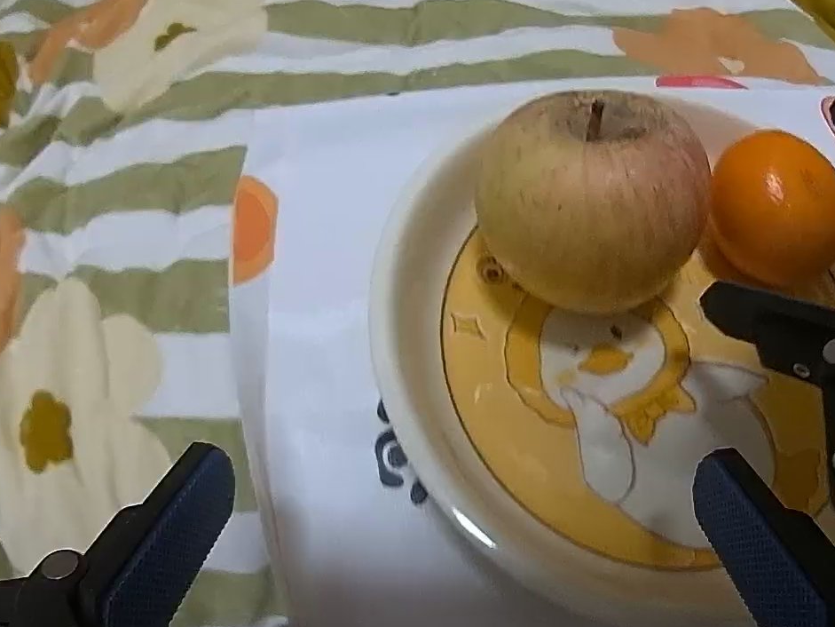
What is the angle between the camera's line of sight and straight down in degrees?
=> 30°.
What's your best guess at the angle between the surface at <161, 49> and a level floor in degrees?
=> 8°.
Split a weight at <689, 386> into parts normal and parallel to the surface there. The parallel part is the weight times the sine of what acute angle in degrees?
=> 1°.
